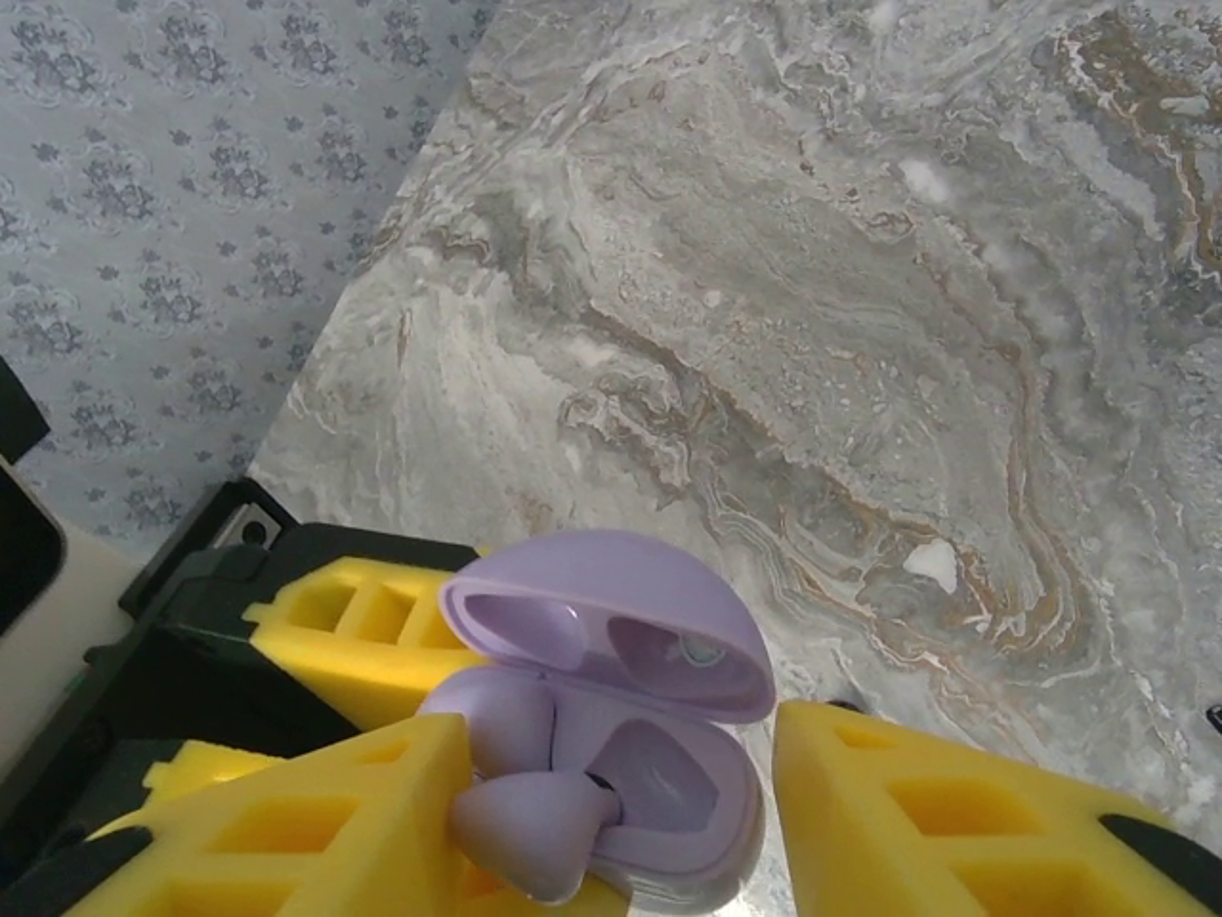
How long would the lid be if I held it up to a ruler?
4.1 cm
Find the true width of the pale lavender earbud at (527, 830).
1.5 cm
To grasp the lid, what opening width is needed?
2.1 cm
